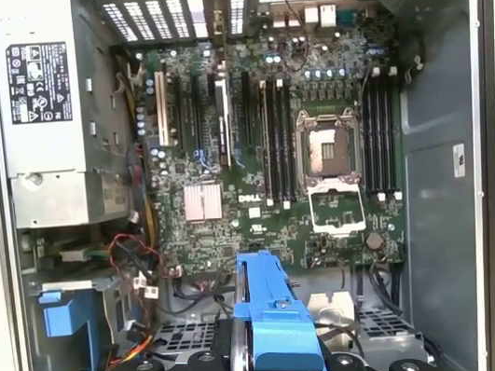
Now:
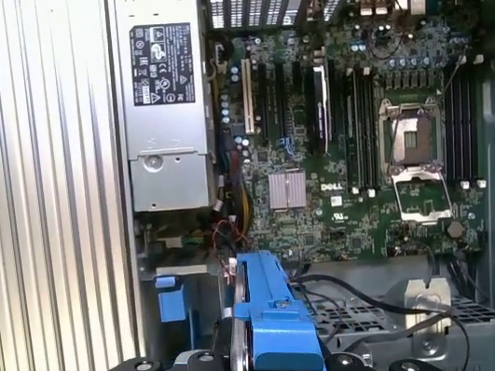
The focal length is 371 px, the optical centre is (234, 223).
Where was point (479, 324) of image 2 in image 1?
[385, 338]
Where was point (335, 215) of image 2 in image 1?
[253, 227]
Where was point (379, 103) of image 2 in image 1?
[297, 114]
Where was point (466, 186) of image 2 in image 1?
[382, 198]
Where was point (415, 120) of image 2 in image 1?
[332, 132]
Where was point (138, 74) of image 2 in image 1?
[15, 92]
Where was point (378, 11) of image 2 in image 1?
[291, 23]
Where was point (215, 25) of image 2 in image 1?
[128, 38]
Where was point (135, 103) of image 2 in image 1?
[13, 122]
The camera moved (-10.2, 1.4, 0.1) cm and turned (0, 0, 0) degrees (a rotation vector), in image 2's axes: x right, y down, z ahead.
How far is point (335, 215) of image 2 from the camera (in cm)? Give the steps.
In image 1: (253, 227)
Lens distortion: small
Without the rotation = (253, 227) rotated by (0, 0, 0) degrees = (253, 227)
Parallax in x = 253 - 335 = -82 px
Pixels from centre = 253 - 234 = 19 px
Depth = (focal length * move right - pixels from centre * move ahead) / parallax = (371 * (-10.2) - 19 * 0.1) / (-82) = (-3784.2 - 1.9) / (-82) = -3786.1 / (-82) = 46.2 cm
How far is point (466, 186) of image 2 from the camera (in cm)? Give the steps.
In image 1: (382, 198)
Lens distortion: small
Without the rotation = (382, 198) rotated by (0, 0, 0) degrees = (382, 198)
Parallax in x = 382 - 466 = -84 px
Pixels from centre = 382 - 234 = 148 px
Depth = (focal length * move right - pixels from centre * move ahead) / parallax = (371 * (-10.2) - 148 * 0.1) / (-84) = (-3784.2 - 14.8) / (-84) = -3799 / (-84) = 45.2 cm
